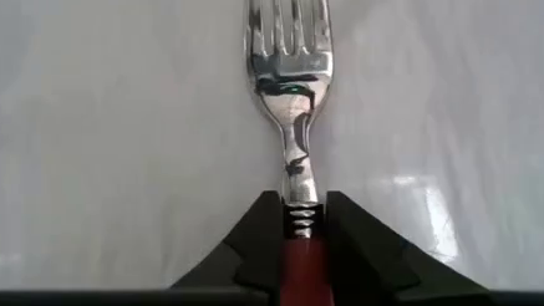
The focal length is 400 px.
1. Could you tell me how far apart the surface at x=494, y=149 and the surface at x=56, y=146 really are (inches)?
5.0 in
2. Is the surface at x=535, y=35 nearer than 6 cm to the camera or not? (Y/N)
N
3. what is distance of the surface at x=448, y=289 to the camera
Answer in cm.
6.3 cm
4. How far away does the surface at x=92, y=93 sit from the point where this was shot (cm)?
12.1 cm
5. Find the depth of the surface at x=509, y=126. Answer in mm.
116 mm
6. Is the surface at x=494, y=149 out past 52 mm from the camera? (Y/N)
Y
